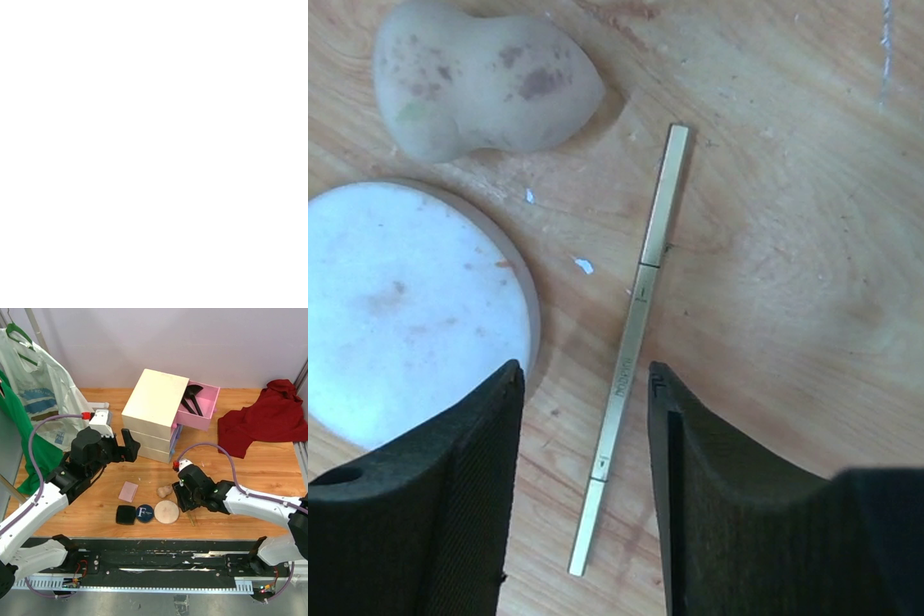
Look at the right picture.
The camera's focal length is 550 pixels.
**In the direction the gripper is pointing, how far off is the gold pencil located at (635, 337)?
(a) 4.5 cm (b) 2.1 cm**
(b) 2.1 cm

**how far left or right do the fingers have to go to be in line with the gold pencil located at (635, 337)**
1.4 cm right

